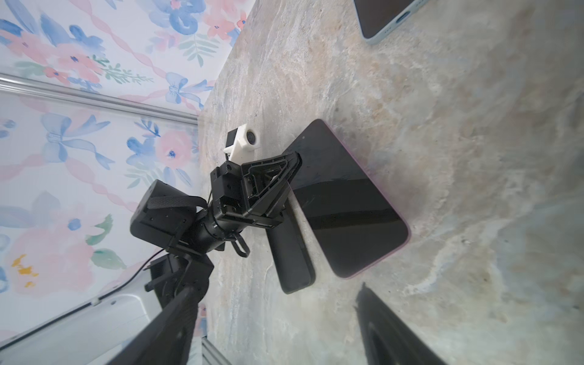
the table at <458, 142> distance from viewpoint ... 15.5 cm
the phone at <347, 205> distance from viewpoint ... 19.0 cm
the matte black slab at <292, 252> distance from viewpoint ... 30.6 cm
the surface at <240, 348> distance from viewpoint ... 43.8 cm
